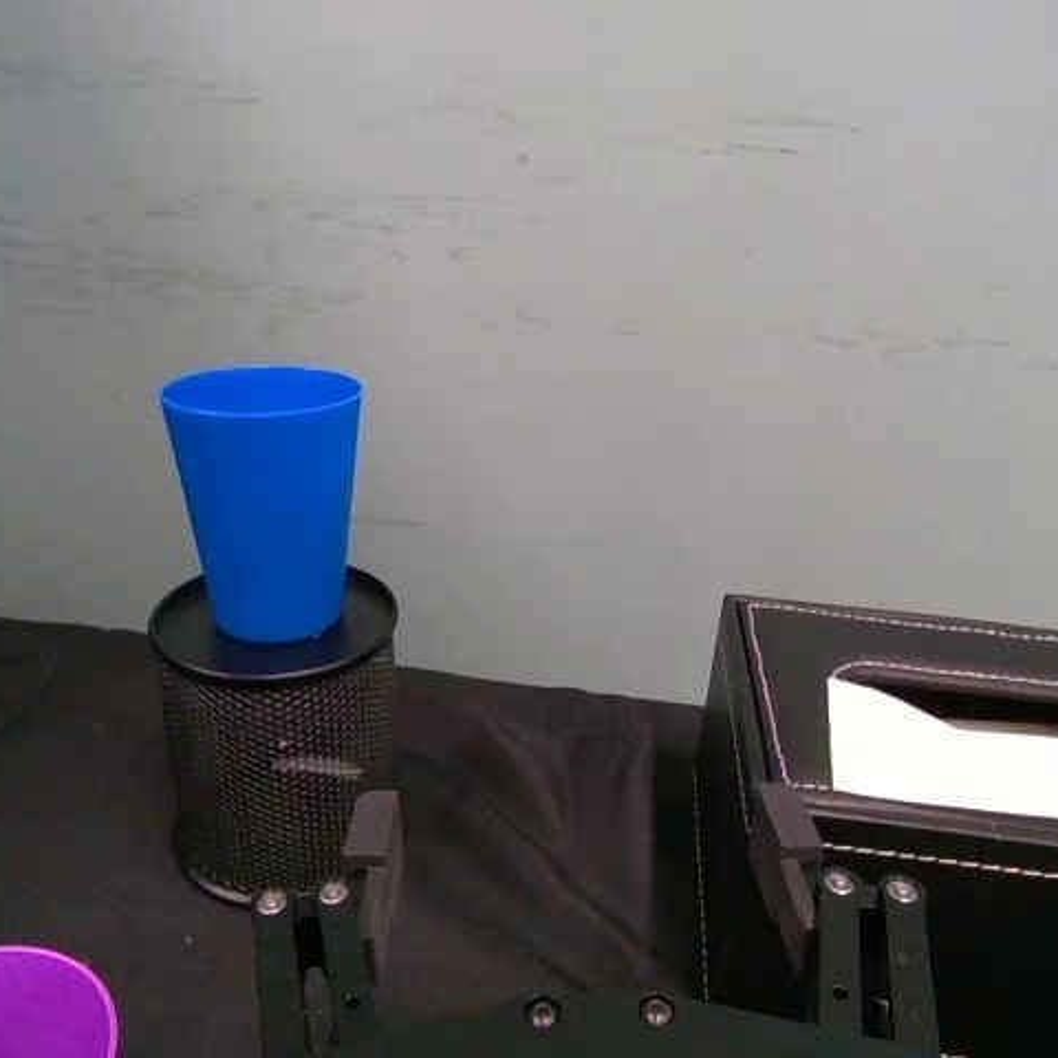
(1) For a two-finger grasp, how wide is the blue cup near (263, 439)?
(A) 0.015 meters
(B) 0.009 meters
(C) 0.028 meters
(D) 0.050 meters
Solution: D
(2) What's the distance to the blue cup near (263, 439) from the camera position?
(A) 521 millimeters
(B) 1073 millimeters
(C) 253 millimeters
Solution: C
